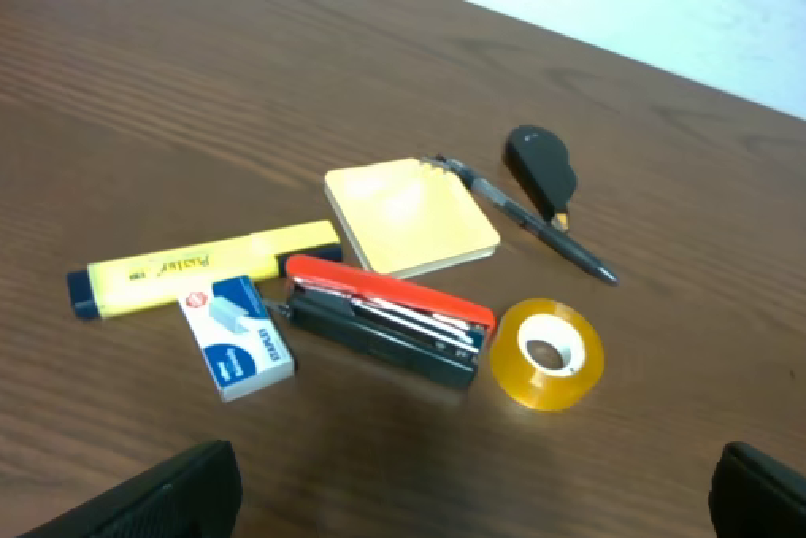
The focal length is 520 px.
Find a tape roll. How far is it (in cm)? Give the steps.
Pixel: (548, 383)
Edges: (504, 315), (583, 393)
Size in the image = sqrt((583 - 504)^2 + (393 - 315)^2) = 111 px
Real size: about 5.4 cm
Distance = focal length * real size / size in the image = 520 * 5.4 / 111 = 25.3 cm
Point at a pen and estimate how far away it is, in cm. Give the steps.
Pixel: (557, 240)
Edges: (436, 156), (617, 282)
Size in the image = sqrt((617 - 436)^2 + (282 - 156)^2) = 221 px
Real size: about 14.5 cm
Distance = focal length * real size / size in the image = 520 * 14.5 / 221 = 34.1 cm
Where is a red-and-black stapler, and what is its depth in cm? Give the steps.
Pixel: (402, 322)
Edges: (289, 277), (479, 351)
Size in the image = sqrt((479 - 289)^2 + (351 - 277)^2) = 204 px
Real size: about 9.5 cm
Distance = focal length * real size / size in the image = 520 * 9.5 / 204 = 24.2 cm
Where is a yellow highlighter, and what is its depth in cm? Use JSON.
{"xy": [138, 283], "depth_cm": 22.3}
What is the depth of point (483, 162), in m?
0.37
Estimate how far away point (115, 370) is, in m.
0.21
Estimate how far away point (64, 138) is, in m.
0.28
